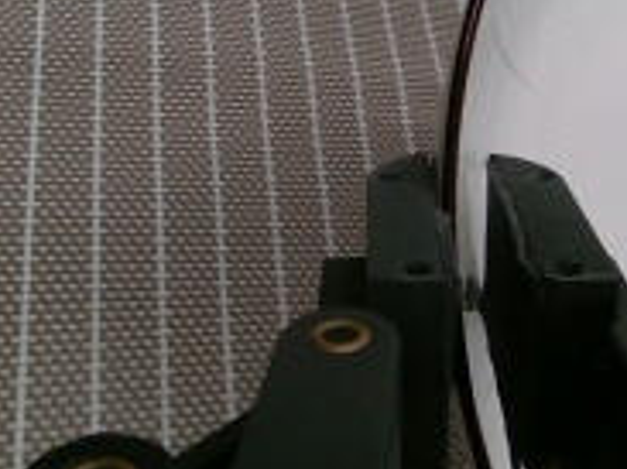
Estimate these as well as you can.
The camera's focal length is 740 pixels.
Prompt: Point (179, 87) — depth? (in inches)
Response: 7.1 inches

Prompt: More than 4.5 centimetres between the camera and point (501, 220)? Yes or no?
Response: yes

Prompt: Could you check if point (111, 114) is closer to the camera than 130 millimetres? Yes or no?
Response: no

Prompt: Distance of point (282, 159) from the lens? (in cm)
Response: 18.0 centimetres

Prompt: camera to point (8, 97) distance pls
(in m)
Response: 0.167 metres

